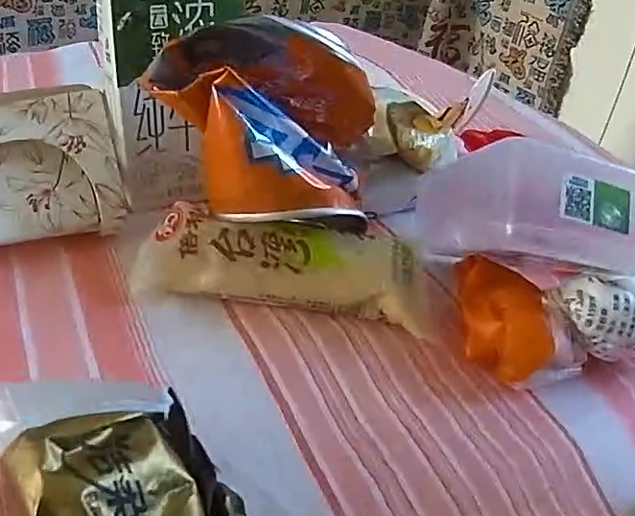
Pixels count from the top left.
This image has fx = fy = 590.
Input: how far apart the orange snack bag at (267, 122) and the beige snack packet at (275, 262)
Output: 4.5 centimetres
Input: How far into the scene is the floral paper box at (7, 175), counting from the camera?
Output: 19.4 centimetres
Input: What's the depth to the green milk carton at (166, 8)?
Output: 18.2 centimetres
Input: What distance separates the orange snack bag at (267, 122) from the camera?
Output: 18.1 centimetres
Input: Give the depth of the beige snack packet at (275, 262) relative to the camera.
Output: 18.9 centimetres
Input: The spot at (71, 67) vs the spot at (183, 59): is the first one nearer the camera?
Output: no
Input: Which is at a greater distance from the camera, the spot at (492, 467) or the spot at (389, 154)?
Output: the spot at (389, 154)
